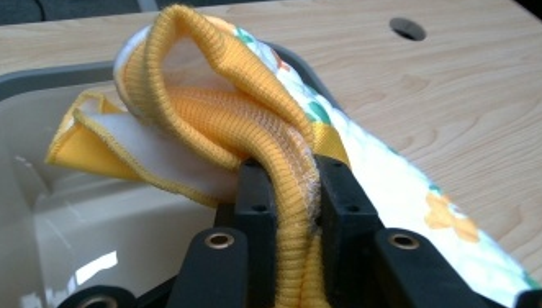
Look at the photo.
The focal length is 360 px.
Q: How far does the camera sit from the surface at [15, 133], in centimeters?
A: I'd estimate 18.8 centimeters.
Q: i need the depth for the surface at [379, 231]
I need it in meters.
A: Somewhere near 0.073 meters.
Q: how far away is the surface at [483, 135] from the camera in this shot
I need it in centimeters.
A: The camera is 36.8 centimeters from the surface at [483, 135].
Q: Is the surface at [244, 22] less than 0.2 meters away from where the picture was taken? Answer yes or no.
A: no
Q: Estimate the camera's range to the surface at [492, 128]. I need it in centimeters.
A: 37.8 centimeters, roughly.
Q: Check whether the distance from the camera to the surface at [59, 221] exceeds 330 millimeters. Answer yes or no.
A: no
